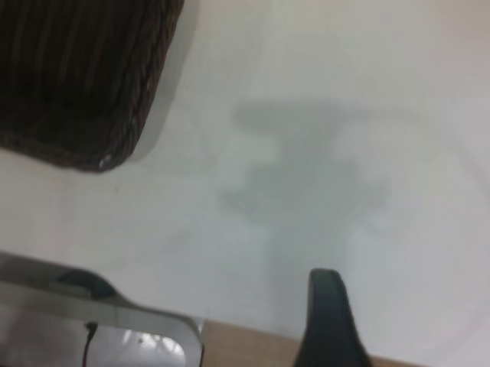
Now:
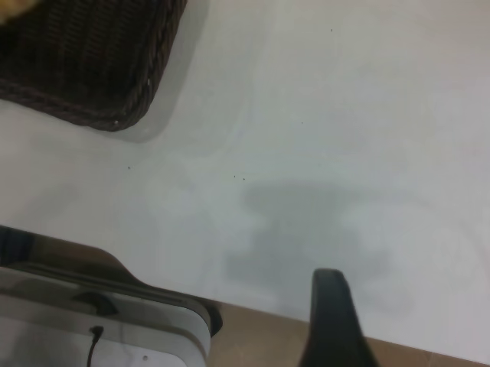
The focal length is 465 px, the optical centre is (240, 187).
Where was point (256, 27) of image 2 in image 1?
[250, 35]
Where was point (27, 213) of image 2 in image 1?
[12, 237]
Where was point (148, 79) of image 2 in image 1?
[133, 119]
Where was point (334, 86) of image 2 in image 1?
[334, 99]
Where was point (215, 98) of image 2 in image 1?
[207, 113]
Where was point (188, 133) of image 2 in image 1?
[179, 151]
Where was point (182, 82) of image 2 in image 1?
[171, 97]
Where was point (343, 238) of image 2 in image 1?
[339, 257]
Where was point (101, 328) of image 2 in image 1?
[95, 324]
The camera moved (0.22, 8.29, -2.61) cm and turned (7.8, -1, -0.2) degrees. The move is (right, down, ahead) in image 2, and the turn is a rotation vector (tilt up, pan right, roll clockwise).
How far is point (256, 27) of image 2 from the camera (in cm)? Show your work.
In image 1: (250, 35)
Lens distortion: small
Without the rotation = (250, 35) rotated by (-7.8, 1, 0.2) degrees = (258, 102)
Parallax in y = 102 - 27 = 75 px
Pixels from centre = 102 - 187 = -85 px
Depth = (focal length × move down - pixels from centre × move ahead) / parallax = (465 × 8.29 - (-85) × (-2.61)) / 75 = (3854.85 - 221.85) / 75 = 3633 / 75 = 48.4 cm
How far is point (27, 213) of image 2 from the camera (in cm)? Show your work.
In image 1: (12, 237)
Lens distortion: small
Without the rotation = (12, 237) rotated by (-7.8, 1, 0.2) degrees = (16, 301)
Parallax in y = 301 - 213 = 88 px
Pixels from centre = 301 - 187 = 114 px
Depth = (focal length × move down - pixels from centre × move ahead) / parallax = (465 × 8.29 - 114 × (-2.61)) / 88 = (3854.85 - (-297.54)) / 88 = 4152.39 / 88 = 47.2 cm
